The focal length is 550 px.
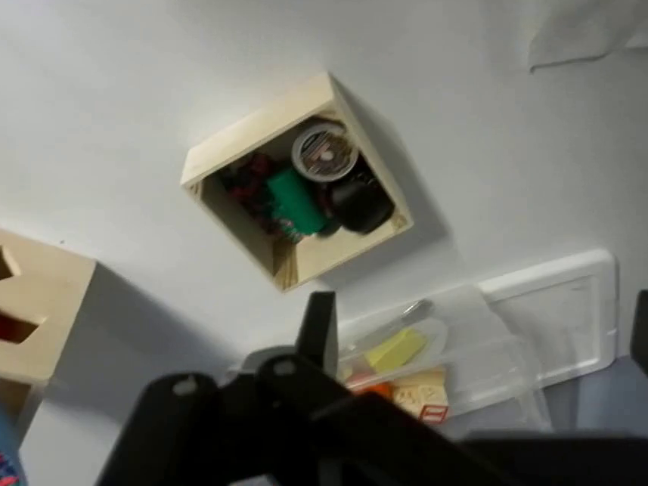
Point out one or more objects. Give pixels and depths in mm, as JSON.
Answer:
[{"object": "green block", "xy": [296, 199], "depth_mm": 462}]

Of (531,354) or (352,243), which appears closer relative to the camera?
(352,243)

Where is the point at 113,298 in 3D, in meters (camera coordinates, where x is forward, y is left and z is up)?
(0.552, 0.197, -0.052)

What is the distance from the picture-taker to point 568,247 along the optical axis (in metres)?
0.564

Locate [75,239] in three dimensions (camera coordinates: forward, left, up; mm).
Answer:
(511, 214, 3)

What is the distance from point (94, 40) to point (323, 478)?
402 mm

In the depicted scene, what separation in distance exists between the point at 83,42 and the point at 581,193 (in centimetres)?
44.7

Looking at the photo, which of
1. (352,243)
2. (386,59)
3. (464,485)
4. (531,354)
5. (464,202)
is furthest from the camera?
(531,354)

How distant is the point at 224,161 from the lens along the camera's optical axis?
411 millimetres

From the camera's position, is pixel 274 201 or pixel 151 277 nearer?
pixel 274 201

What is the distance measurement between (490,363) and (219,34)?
0.463m

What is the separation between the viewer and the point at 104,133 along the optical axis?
1.498 ft

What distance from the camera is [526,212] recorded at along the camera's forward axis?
53.3cm

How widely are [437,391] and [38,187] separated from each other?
44.5 centimetres

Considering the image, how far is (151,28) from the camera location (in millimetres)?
414

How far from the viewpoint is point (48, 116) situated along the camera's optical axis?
0.446 m

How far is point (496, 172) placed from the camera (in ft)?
1.655

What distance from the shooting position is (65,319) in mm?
468
